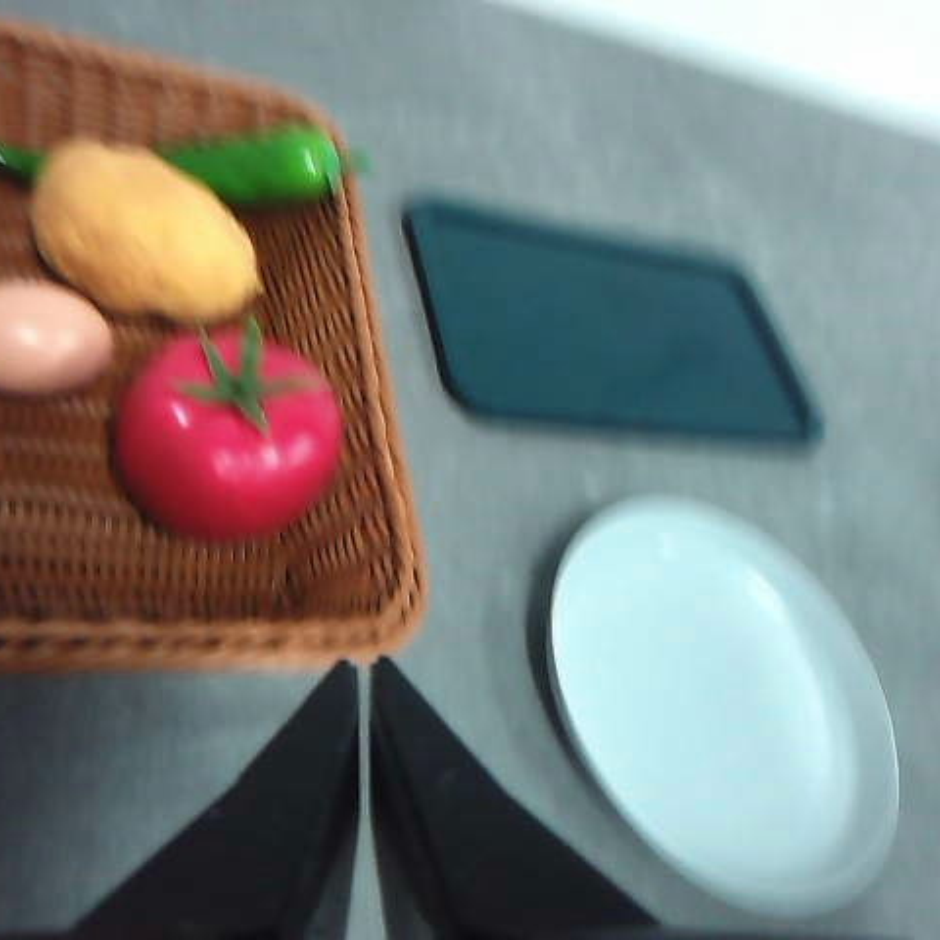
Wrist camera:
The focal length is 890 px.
How far do the fingertips need to slide left or right to match up with the tomato located at [230, 422]? Round it.
2 inches left
How far forward along the gripper's axis does the egg located at [22, 337] sit relative to the gripper's fingertips? Round it.
Approximately 9 inches
Moving forward 20 inches along where it's aimed, does the hand stay short of the tomato located at [230, 422]? Yes or no?
No
Which side would I find the egg located at [22, 337] on relative to my fingers, left or right?
Left
